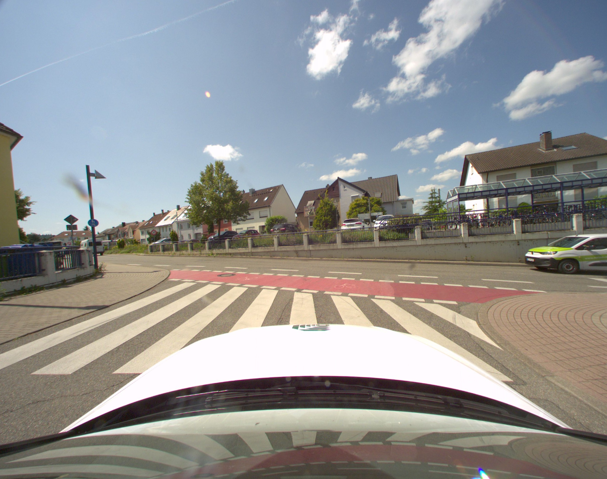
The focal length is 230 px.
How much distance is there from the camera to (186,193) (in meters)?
22.6

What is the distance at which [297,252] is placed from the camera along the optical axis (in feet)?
57.2

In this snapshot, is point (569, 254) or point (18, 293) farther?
point (569, 254)

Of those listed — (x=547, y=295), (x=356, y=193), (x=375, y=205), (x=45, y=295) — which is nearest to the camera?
(x=547, y=295)

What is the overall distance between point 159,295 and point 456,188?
60.8 ft

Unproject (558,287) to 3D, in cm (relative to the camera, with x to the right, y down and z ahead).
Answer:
(798, 155, 723)

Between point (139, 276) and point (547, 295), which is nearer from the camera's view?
point (547, 295)

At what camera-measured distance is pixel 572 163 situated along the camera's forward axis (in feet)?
82.6

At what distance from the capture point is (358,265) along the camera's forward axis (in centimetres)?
1269

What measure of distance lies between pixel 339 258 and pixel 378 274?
20.6 feet

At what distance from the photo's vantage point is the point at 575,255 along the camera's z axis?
10.1m

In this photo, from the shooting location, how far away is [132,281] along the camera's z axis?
8.40 meters

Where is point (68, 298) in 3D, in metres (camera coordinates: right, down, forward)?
(-6.44, 1.61, 6.11)

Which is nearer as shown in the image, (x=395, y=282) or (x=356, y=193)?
(x=395, y=282)

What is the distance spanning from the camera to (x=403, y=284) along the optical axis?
7575 millimetres

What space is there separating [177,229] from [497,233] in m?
67.6

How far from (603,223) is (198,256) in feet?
90.2

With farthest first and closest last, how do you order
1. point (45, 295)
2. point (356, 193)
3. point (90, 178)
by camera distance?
point (356, 193)
point (90, 178)
point (45, 295)

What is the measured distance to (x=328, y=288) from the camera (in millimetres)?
6992

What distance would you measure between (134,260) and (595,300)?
2521 centimetres

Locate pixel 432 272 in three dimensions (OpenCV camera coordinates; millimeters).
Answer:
(5704, 1529, 10367)

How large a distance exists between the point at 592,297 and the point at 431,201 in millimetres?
52065

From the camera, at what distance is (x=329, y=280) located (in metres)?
8.36
